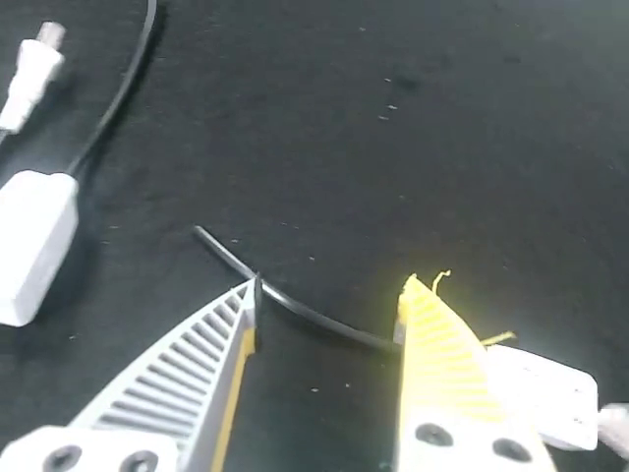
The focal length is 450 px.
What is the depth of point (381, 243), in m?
0.22
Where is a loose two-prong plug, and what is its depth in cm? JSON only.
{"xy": [29, 70], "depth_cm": 19.1}
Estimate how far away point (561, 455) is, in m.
0.20
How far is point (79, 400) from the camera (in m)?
0.16
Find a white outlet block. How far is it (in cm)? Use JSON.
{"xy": [35, 242], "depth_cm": 15.0}
